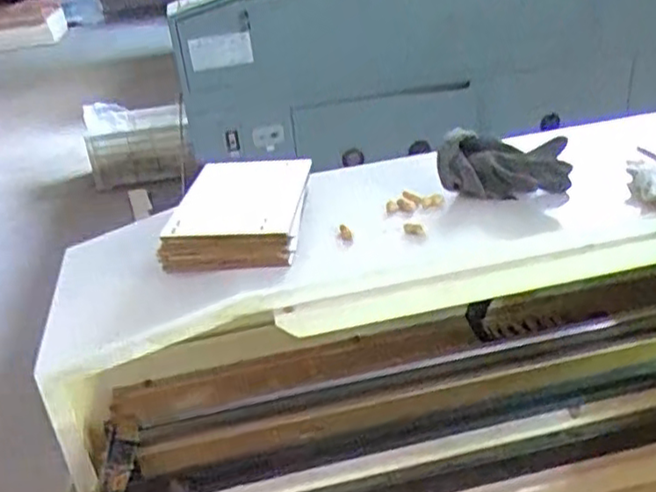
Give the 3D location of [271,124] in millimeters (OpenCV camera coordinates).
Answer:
(-157, -339, 1913)

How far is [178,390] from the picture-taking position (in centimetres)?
92.0

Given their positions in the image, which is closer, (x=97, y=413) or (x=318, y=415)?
(x=318, y=415)

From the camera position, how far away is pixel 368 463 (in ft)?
2.54

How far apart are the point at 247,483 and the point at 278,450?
0.06 metres

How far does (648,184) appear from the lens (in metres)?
0.69

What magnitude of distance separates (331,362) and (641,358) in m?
0.39

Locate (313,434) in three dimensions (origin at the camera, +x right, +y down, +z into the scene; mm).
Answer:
(-15, 207, 753)

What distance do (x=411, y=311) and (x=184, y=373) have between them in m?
0.39

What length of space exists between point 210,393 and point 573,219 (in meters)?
0.52

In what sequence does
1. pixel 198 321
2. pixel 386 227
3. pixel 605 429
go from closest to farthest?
pixel 198 321, pixel 386 227, pixel 605 429

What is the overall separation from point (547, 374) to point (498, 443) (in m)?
0.10

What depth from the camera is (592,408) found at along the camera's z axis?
2.642 feet

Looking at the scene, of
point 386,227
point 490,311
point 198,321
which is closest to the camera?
point 198,321

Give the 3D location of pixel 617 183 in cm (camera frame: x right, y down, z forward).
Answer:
(31.7, -6.9, 75.1)

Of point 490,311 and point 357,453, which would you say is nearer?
point 357,453

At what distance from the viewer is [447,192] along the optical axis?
0.74 m

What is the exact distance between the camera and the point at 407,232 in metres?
0.70

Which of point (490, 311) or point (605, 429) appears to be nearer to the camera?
point (605, 429)

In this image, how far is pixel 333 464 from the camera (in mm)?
770

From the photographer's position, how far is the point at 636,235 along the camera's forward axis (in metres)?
0.69

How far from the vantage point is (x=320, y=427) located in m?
0.75

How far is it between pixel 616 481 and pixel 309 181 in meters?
0.50
